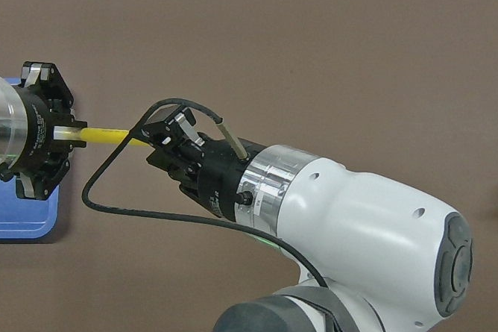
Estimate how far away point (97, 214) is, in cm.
86.1
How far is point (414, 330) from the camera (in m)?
0.367
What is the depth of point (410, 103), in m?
0.896
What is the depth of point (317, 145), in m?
0.892
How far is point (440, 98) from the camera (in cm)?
90.0
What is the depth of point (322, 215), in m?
0.374
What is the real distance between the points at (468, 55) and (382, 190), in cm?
64.9
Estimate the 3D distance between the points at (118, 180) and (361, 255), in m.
0.631
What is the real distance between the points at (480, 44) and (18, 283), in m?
0.900
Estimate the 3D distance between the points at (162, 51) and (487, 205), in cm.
63.1
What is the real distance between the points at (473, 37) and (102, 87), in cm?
66.9
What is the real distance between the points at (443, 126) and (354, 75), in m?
0.180
